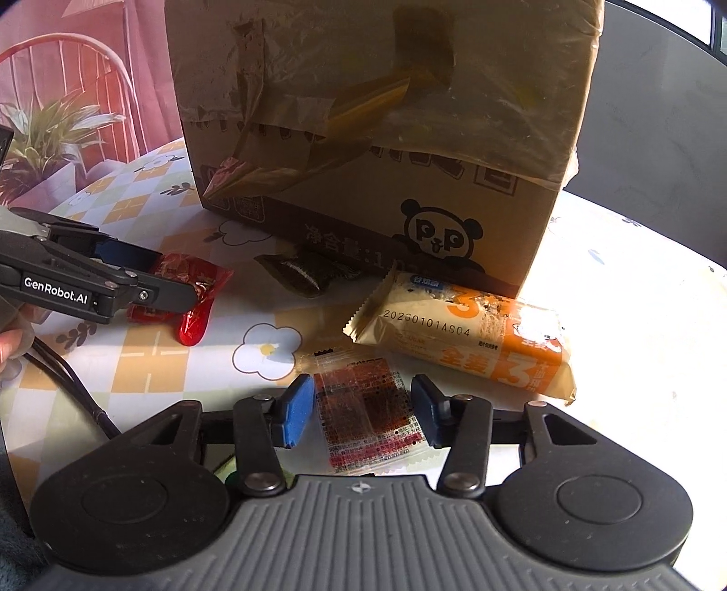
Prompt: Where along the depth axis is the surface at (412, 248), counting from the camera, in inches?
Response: 7.7 in

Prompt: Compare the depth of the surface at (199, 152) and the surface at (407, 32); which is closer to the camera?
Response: the surface at (407, 32)

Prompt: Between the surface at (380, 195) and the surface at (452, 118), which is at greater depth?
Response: the surface at (380, 195)

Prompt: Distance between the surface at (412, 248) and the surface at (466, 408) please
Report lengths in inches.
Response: 4.8 in

